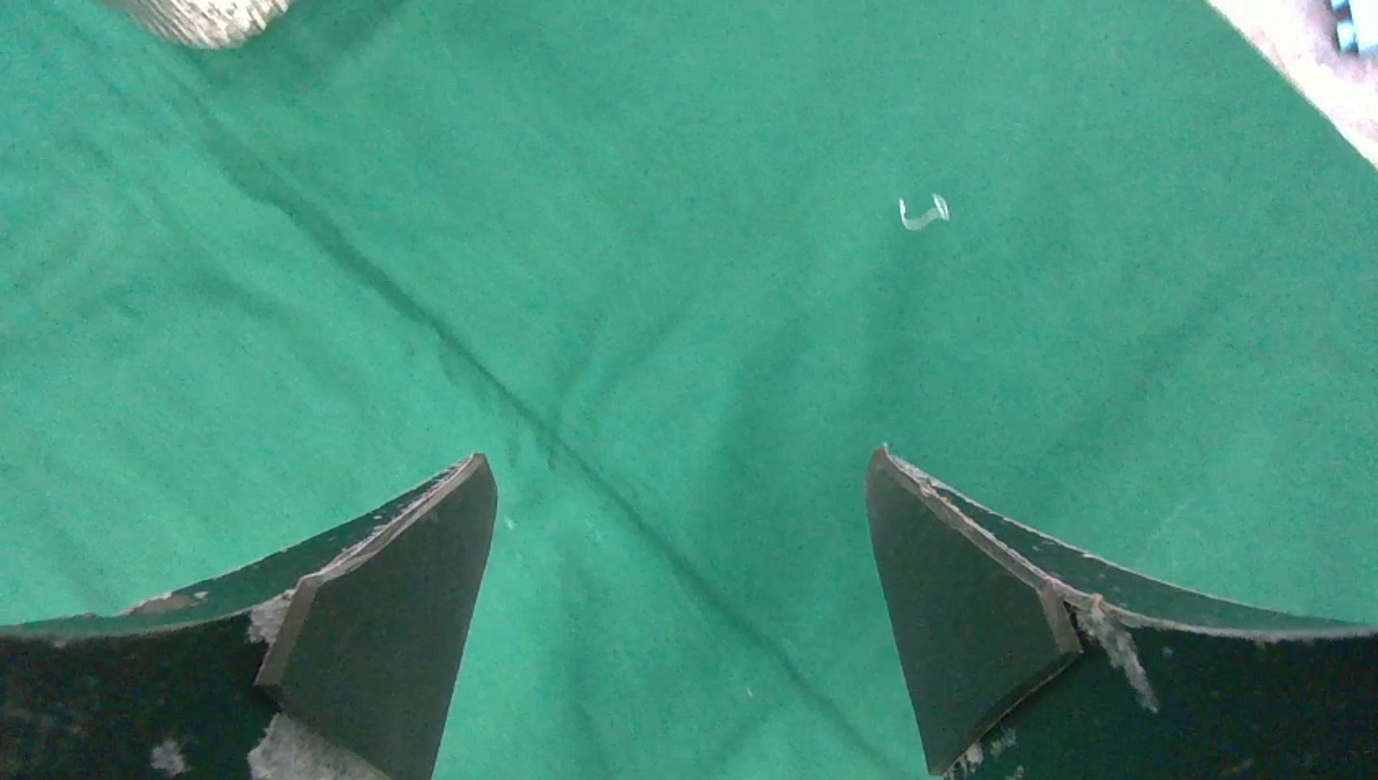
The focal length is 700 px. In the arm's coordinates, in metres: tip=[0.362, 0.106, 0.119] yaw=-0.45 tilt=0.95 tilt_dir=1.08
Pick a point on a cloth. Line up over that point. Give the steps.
Cloth: pixel (408, 236)
Spot straight below the gripper: (665, 457)
Offset right in the image ~ -0.093 m
Offset up in the image ~ 0.080 m
Image right, in the arm's axes = (cos(yaw), sin(yaw)) = (cos(-0.45), sin(-0.45)) = (0.900, -0.435)
Image up, in the arm's axes = (-sin(yaw), cos(yaw)) = (0.435, 0.900)
Move = offset right * image right + offset up * image up = -0.093 * (0.900, -0.435) + 0.080 * (0.435, 0.900) = (-0.049, 0.112) m
New position = tip + move = (0.362, 0.106) + (-0.049, 0.112) = (0.313, 0.218) m
Distance to move = sqrt((-0.049)**2 + 0.112**2) = 0.122 m
Lined up before the move (within 0.02 m)? 0.122 >= 0.02, so no
